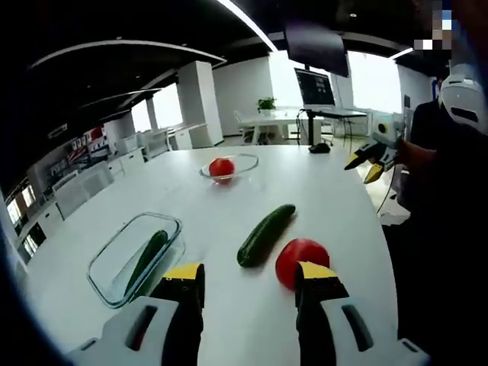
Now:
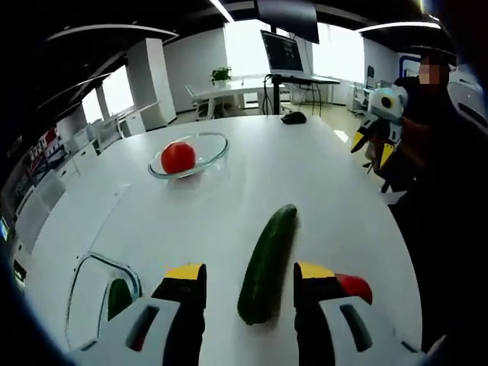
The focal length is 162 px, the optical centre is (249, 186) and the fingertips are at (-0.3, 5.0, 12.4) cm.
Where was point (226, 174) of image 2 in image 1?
[255, 184]
